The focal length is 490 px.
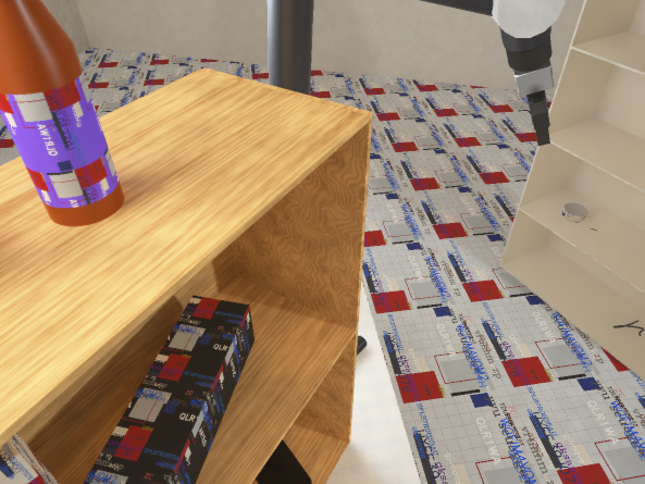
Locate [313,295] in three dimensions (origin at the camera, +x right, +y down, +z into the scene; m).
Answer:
(-0.011, 0.069, 0.628)

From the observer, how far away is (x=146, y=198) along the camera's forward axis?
335 mm

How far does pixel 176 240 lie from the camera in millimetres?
302

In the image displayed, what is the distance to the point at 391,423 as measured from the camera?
33.52 inches

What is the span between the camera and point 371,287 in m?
2.012

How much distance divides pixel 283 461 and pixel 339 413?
0.122 m

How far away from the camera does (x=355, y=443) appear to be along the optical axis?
0.826m

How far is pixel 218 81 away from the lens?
483 mm

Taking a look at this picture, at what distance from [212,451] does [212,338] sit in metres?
0.114

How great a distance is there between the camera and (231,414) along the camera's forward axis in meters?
0.537

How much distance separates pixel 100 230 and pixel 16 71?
0.102m

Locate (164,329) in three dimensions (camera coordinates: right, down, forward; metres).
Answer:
(-0.193, 0.106, 0.600)

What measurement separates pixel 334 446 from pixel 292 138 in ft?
1.965

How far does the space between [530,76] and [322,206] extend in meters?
0.452

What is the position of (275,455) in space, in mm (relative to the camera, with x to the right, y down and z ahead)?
(-76, 347, 797)

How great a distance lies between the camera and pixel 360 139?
44.7 centimetres

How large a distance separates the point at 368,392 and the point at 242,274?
368 mm

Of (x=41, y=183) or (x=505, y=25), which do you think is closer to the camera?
(x=41, y=183)

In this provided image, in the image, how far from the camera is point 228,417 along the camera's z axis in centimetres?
53.5
